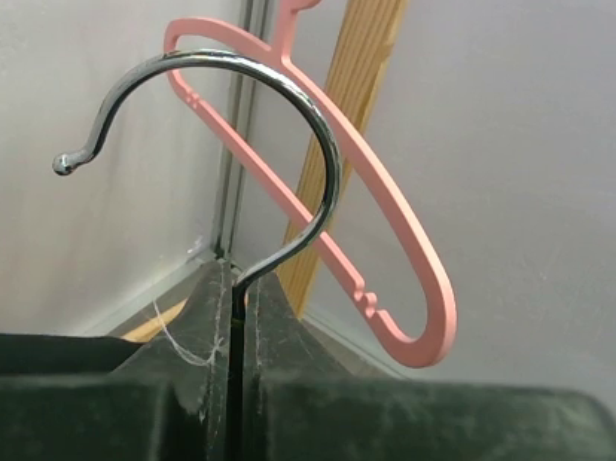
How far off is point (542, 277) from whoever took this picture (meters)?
0.698 meters
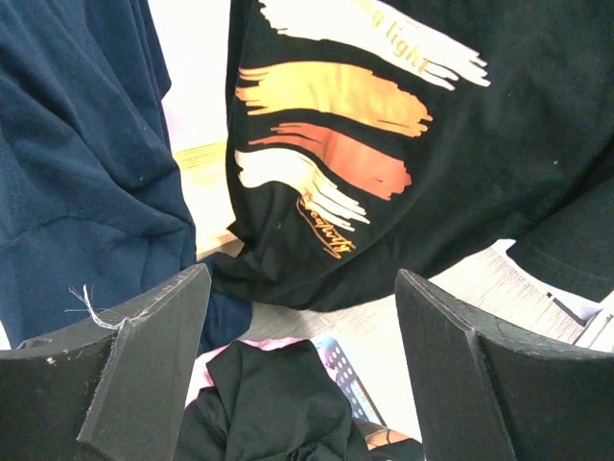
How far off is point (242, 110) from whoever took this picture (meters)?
0.329 meters
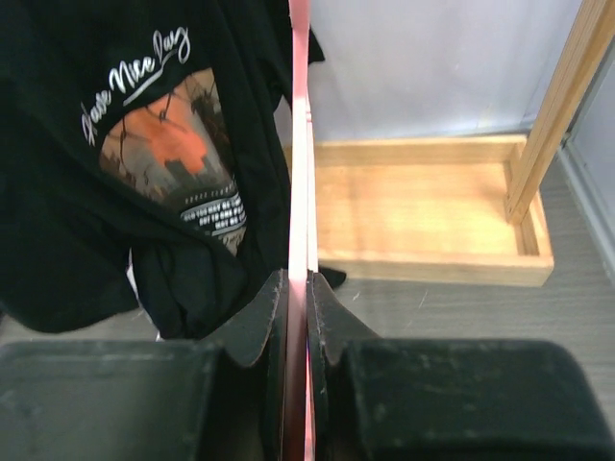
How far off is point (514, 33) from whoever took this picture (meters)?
0.555 meters
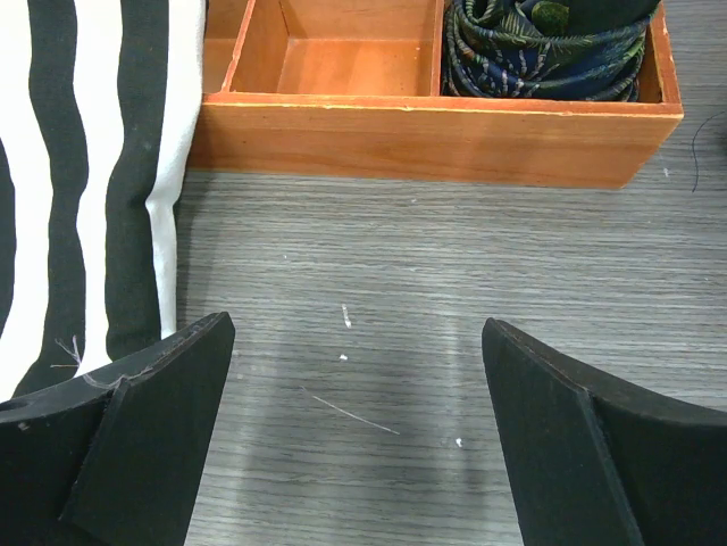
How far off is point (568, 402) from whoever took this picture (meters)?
0.089 meters
